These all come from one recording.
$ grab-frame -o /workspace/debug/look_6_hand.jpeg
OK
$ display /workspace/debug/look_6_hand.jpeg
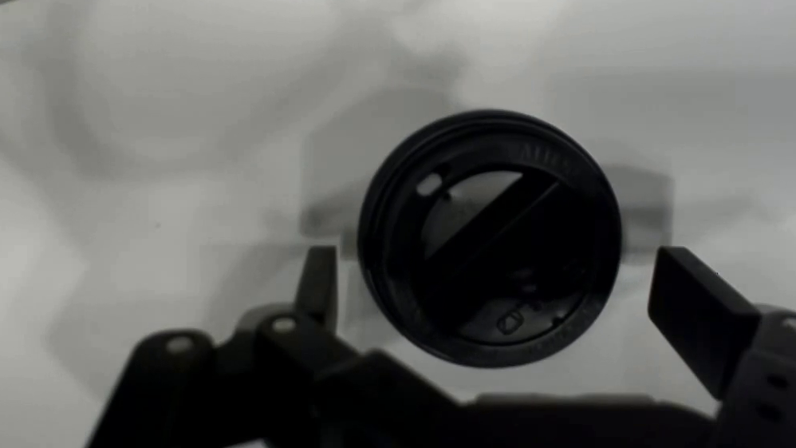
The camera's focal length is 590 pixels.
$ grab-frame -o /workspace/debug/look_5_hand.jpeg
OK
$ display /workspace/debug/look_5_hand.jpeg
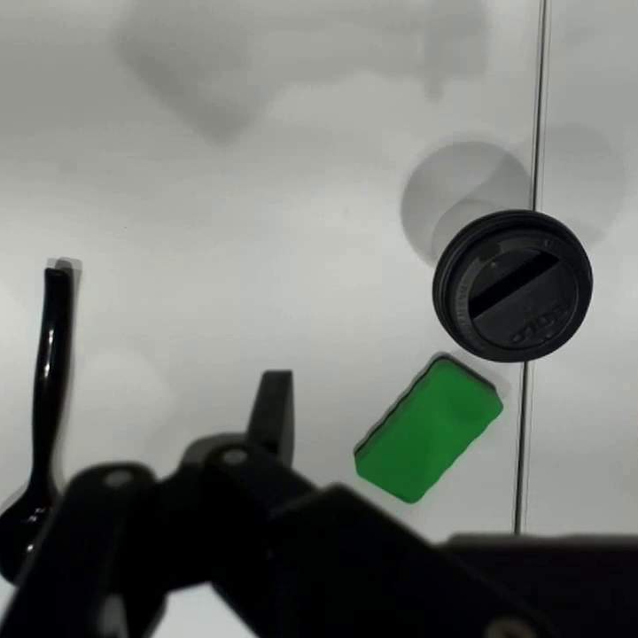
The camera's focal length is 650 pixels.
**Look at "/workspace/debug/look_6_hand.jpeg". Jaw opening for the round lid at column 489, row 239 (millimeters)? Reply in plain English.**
The round lid at column 489, row 239 is roughly 74 mm across.

